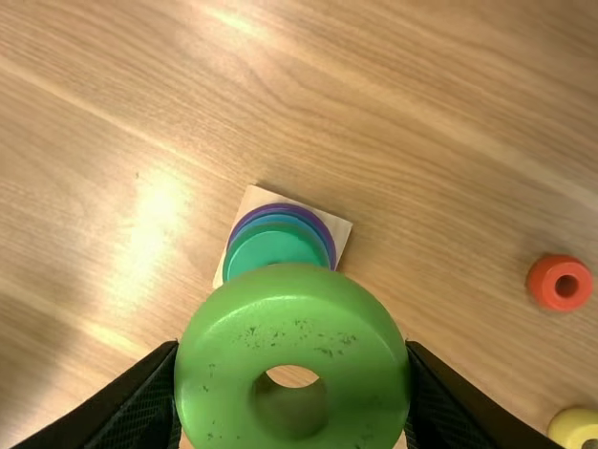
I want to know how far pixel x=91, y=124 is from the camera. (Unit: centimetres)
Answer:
Looks like 28.8 centimetres.
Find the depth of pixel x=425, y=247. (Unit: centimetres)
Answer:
I'd say 29.6 centimetres.
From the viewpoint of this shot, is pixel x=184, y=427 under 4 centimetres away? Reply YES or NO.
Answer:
NO.
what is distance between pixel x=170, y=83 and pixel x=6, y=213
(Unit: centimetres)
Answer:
Approximately 17.2 centimetres.
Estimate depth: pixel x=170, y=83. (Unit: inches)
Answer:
That's 11.2 inches.
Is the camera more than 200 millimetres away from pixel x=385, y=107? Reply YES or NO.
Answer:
YES.
